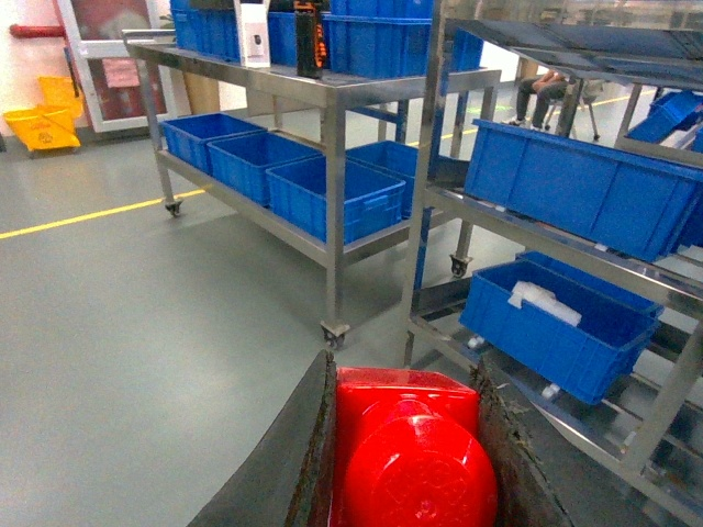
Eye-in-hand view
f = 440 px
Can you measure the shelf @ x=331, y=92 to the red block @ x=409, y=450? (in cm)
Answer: 118.5 centimeters.
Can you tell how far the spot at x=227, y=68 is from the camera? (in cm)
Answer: 153.1 centimeters.
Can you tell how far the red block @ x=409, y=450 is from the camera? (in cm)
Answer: 7.1 centimeters.
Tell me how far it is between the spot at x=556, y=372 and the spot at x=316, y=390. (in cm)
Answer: 117.7 centimeters.
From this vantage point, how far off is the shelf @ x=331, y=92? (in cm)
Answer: 114.2 centimeters.
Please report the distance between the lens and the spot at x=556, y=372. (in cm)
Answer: 111.8 centimeters.
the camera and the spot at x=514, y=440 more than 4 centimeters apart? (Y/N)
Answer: Y.
